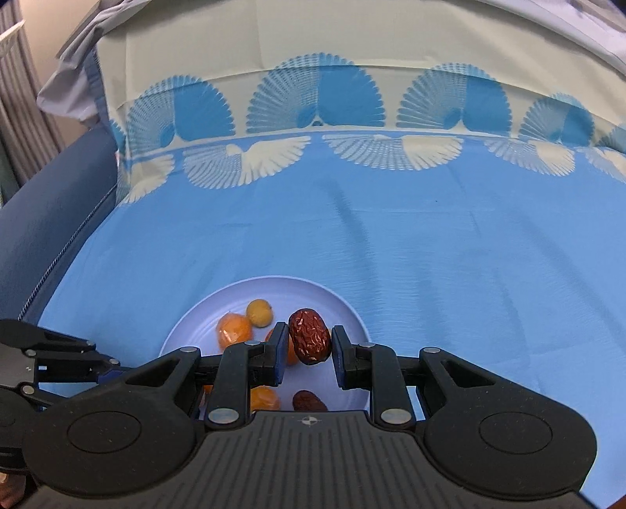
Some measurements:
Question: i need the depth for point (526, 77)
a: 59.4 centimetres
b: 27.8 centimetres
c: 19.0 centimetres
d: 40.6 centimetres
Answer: d: 40.6 centimetres

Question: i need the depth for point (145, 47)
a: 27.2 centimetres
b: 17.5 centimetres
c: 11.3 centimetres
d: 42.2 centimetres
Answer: d: 42.2 centimetres

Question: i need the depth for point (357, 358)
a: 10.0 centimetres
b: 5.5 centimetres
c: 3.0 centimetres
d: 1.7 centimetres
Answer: a: 10.0 centimetres

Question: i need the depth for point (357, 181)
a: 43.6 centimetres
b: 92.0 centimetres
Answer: a: 43.6 centimetres

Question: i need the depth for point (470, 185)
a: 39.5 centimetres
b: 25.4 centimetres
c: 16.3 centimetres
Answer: a: 39.5 centimetres

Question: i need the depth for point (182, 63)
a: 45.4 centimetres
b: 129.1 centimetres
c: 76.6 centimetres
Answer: a: 45.4 centimetres

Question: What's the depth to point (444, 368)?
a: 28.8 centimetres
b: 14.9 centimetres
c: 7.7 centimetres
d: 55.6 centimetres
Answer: c: 7.7 centimetres

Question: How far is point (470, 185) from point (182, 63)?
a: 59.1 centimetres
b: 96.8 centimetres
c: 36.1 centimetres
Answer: a: 59.1 centimetres

